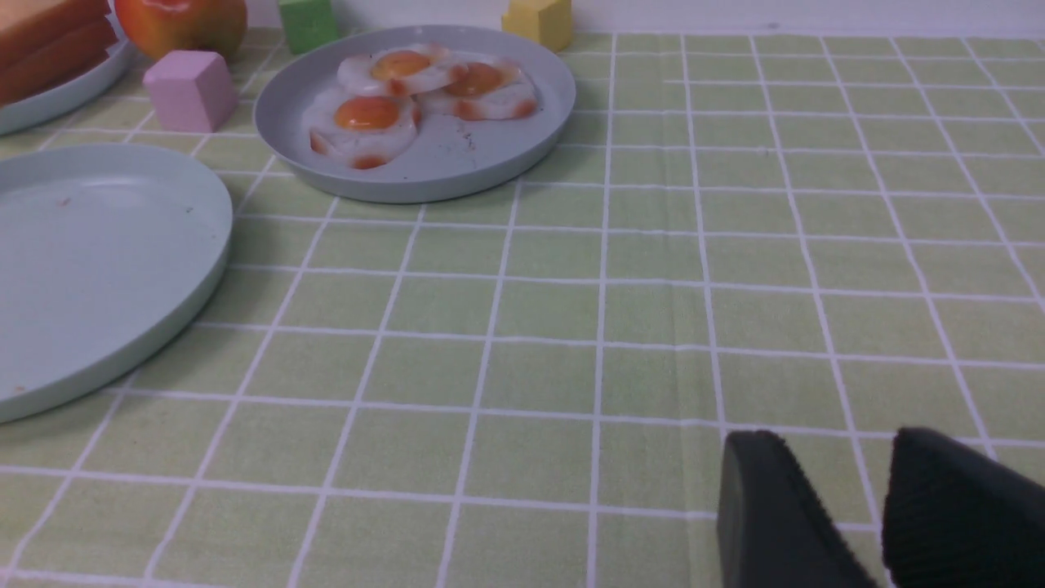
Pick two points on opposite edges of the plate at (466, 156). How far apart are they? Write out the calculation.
Real size ≈ 18.2 cm
Edge pixels: (258, 131), (576, 97)
Size in pixels = √((576 - 258)² + (131 - 97)²) = 320 px
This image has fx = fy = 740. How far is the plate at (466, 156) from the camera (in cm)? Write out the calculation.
Depth = focal length · real size / size in pixels = 740 · 18.2 / 320 = 42.1 cm
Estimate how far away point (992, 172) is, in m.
0.389
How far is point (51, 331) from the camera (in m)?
0.325
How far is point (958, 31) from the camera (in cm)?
51.1
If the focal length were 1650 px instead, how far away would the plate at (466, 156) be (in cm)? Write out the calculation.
Depth = focal length · real size / size in pixels = 1650 · 18.2 / 320 = 93.8 cm
